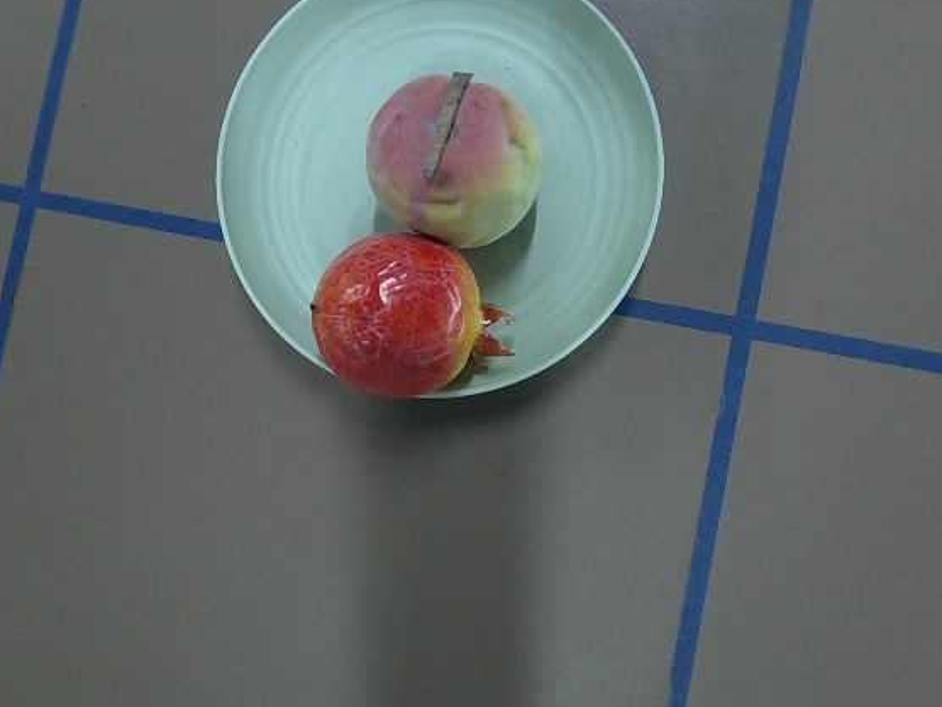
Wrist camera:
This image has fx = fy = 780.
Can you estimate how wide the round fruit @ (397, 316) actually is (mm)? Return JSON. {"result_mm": 80}
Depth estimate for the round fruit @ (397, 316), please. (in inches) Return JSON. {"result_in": 13.6}
